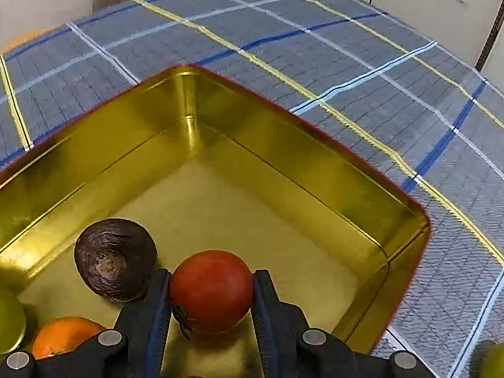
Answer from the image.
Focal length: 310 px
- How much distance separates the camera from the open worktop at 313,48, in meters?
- 0.295 m
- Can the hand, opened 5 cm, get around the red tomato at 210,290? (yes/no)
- yes
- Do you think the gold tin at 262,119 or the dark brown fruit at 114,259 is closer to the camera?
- the dark brown fruit
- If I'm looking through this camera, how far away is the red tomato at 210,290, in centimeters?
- 10.0 cm
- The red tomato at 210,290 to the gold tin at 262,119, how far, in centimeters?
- 11.0 cm
